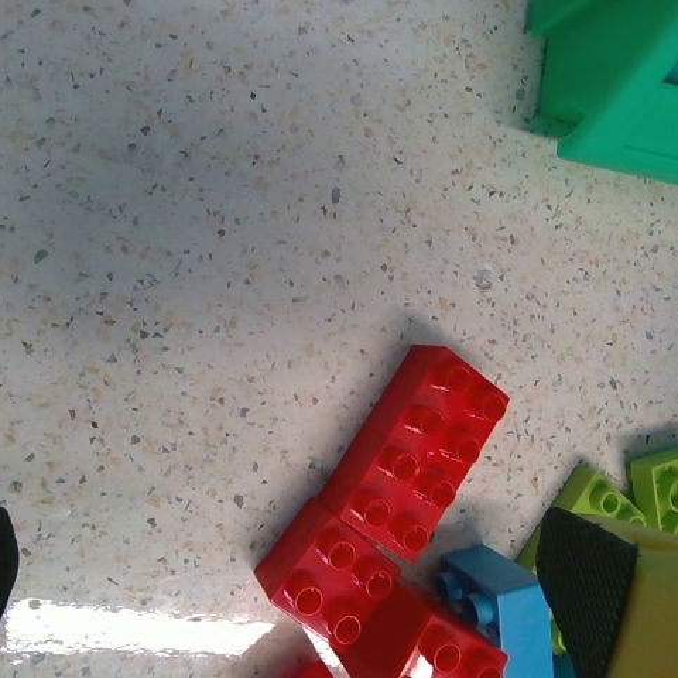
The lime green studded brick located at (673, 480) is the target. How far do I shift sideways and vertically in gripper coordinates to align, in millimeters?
It's 154 mm right and 73 mm down.

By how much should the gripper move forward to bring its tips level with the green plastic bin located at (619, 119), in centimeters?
11.5 cm more.

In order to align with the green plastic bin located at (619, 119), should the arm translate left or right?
Right!

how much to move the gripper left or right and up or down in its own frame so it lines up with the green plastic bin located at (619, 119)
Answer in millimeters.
Shift 104 mm right and 57 mm up.

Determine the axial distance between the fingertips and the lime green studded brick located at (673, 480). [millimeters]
Still 99 mm.

